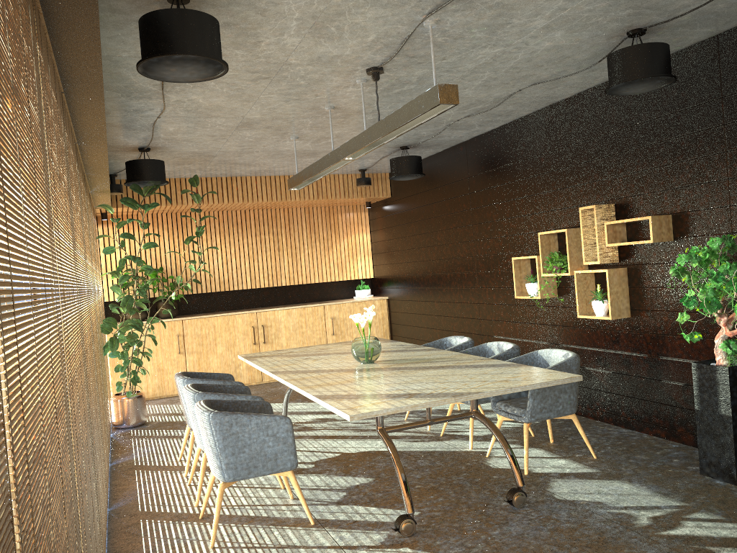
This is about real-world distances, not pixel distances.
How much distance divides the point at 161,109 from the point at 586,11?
3831 mm

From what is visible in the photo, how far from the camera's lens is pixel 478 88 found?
6.24 meters

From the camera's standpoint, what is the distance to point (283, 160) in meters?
9.24

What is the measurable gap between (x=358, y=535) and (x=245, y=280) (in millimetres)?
7620

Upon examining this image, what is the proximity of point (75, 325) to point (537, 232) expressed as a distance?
5.53 metres

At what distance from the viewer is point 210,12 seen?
13.0 feet

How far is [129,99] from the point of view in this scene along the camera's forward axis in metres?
5.65

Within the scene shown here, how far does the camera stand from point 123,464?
6.70m

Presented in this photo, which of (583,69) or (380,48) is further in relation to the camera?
(583,69)

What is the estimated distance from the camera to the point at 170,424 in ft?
27.6

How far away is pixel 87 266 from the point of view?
560cm

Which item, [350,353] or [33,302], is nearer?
[33,302]

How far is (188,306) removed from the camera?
11.4 m

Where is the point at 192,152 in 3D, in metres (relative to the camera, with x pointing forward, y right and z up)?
(8.15, -2.25, 1.59)

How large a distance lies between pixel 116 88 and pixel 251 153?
3.25m

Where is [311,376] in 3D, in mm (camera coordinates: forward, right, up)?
(5628, -505, -879)

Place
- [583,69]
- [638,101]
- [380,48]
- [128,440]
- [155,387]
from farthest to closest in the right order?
[155,387] > [128,440] > [638,101] > [583,69] > [380,48]

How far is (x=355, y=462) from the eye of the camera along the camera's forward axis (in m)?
6.09

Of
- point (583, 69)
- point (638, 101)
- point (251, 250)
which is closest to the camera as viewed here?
point (583, 69)

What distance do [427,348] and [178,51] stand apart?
13.8 ft

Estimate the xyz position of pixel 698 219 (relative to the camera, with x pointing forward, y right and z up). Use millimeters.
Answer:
(5473, 2830, 484)

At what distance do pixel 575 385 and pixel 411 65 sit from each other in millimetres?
3089

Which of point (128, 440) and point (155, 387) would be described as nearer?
point (128, 440)
